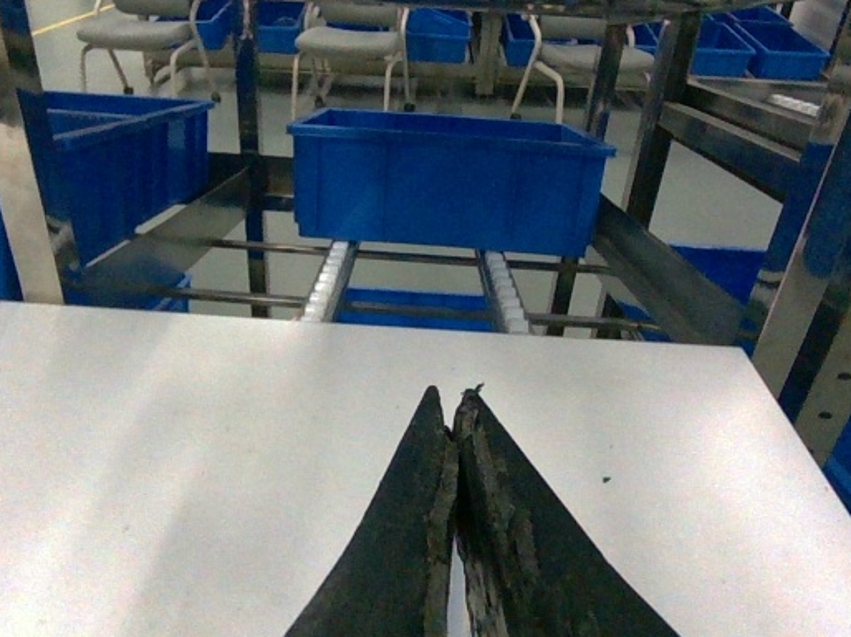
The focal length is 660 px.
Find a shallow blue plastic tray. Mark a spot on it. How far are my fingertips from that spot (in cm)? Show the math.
Where the fingertips would meet: pixel (450, 403), depth ~ 10.1 cm
Shallow blue plastic tray: pixel (394, 177), depth ~ 97.8 cm
Forward = object depth - fingertip depth = 97.8 - 10.1 = 87.7 cm
Right of the fingertips ~ -0.5 cm
Down from the fingertips ~ -13.6 cm
Straight-line distance = sqrt(forward**2 + right**2 + down**2) = sqrt(87.7**2 + (-0.5)**2 + (-13.6)**2) = 88.7 cm
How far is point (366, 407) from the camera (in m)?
0.496
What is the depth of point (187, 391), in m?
0.506
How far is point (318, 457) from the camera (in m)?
0.451
